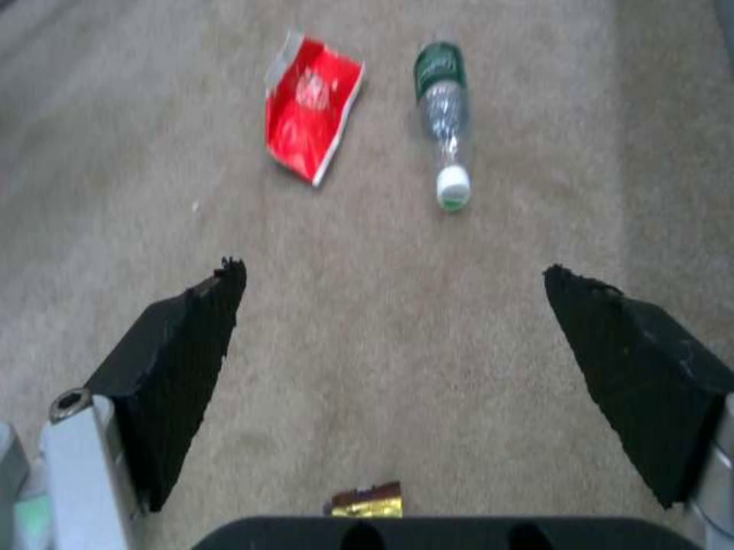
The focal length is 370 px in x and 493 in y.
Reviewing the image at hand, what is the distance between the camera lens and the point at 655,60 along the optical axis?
0.47m

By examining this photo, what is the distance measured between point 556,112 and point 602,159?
0.07 metres

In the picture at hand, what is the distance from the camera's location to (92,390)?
0.07 meters

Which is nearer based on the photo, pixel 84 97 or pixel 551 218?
pixel 551 218

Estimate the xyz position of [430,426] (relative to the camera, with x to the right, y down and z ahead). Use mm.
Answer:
(49, 87, 289)

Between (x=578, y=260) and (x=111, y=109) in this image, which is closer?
(x=578, y=260)

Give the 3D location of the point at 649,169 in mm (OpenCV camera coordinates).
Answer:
(295, -85, 386)

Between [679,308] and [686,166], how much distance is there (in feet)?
0.47

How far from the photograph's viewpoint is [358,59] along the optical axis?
538mm

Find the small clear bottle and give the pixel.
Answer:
(443, 114)

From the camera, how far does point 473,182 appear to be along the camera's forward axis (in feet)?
1.32

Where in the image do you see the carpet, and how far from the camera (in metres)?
(115, 114), 0.538 metres

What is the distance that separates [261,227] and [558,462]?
0.32 meters

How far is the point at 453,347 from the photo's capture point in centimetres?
31.7

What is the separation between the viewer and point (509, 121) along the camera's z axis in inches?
17.39

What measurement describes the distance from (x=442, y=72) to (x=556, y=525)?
1.301 feet

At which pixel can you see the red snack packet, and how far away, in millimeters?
[314,117], 435 millimeters

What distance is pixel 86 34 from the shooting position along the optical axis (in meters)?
0.67

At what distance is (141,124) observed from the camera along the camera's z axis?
51.9 cm
